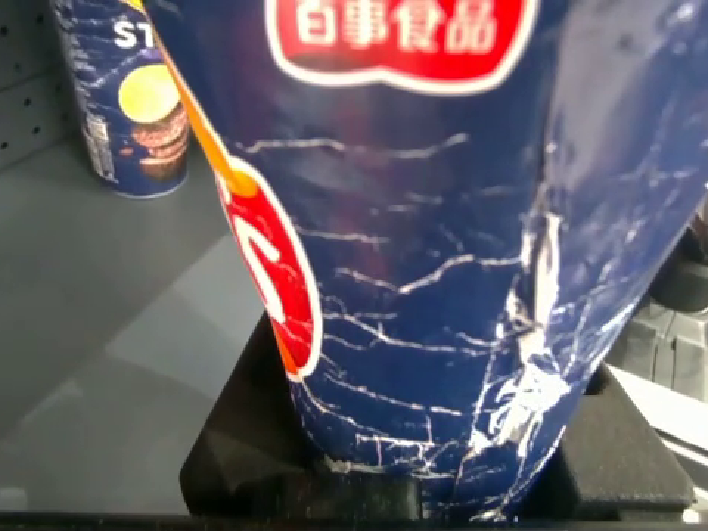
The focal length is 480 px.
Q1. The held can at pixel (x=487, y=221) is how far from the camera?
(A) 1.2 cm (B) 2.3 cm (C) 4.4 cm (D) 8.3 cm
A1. (C)

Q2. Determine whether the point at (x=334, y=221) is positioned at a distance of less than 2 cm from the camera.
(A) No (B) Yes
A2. (A)

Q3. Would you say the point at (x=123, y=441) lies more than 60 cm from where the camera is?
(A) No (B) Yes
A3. (A)

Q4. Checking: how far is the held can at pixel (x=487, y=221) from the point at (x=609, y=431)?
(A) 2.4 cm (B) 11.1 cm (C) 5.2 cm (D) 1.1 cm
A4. (C)

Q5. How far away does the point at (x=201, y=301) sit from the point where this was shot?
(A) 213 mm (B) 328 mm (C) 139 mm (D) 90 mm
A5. (B)

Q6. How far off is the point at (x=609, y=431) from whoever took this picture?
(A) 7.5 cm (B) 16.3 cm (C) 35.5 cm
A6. (A)

